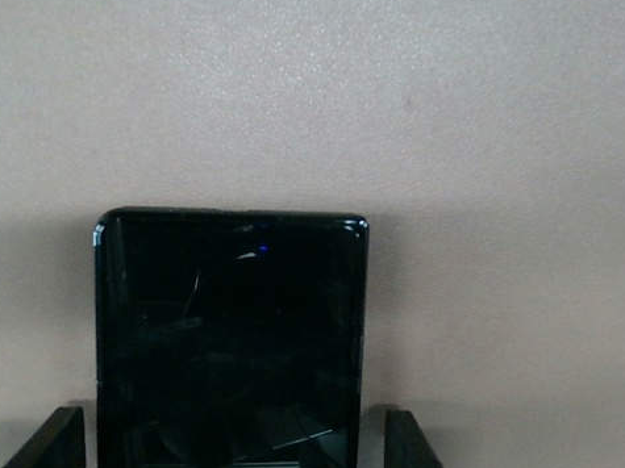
**in gripper frame, up/down to the black phone at pixel 230,313? Answer in a sentence.**
Relative to where the jaws point in the wrist view, the black phone at pixel 230,313 is 4.3 cm up.

